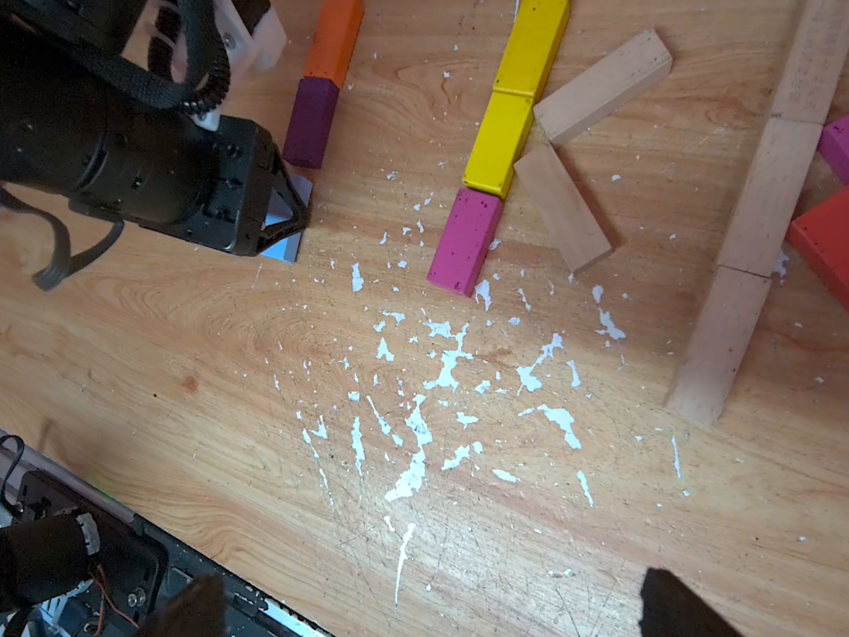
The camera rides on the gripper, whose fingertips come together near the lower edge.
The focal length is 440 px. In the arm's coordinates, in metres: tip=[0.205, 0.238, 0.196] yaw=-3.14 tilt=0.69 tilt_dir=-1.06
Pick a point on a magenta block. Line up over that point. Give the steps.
Magenta block: pixel (462, 249)
Spot straight below the gripper: (549, 477)
Gap right in the image ≈ -0.049 m
Gap up in the image ≈ 0.132 m
Image right, in the arm's axes = (cos(yaw), sin(yaw)) = (cos(-3.14), sin(-3.14)) = (-1.000, -0.002)
Image up, in the arm's axes = (-sin(yaw), cos(yaw)) = (0.002, -1.000)
Move = gap right × image right + gap up × image up = -0.049 × (-1.000, -0.002) + 0.132 × (0.002, -1.000) = (0.049, -0.132) m
Goal = tip + move = (0.205, 0.238) + (0.049, -0.132) = (0.254, 0.106) m
Length of the move = √(0.049² + (-0.132)²) = 0.141 m
Lined up already (within 0.02 m)? 0.141 ≥ 0.02, so no
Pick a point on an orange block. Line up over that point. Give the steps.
Orange block: pixel (341, 8)
Spot straight below the gripper: (549, 477)
Gap right in the image ≈ -0.145 m
Gap up in the image ≈ 0.320 m
Image right, in the arm's axes = (cos(yaw), sin(yaw)) = (cos(-3.14), sin(-3.14)) = (-1.000, -0.002)
Image up, in the arm's axes = (-sin(yaw), cos(yaw)) = (0.002, -1.000)
Move = gap right × image right + gap up × image up = -0.145 × (-1.000, -0.002) + 0.320 × (0.002, -1.000) = (0.146, -0.320) m
Goal = tip + move = (0.205, 0.238) + (0.146, -0.320) = (0.351, -0.082) m
Length of the move = √(0.146² + (-0.320)²) = 0.352 m
Lined up already (within 0.02 m)? 0.352 ≥ 0.02, so no
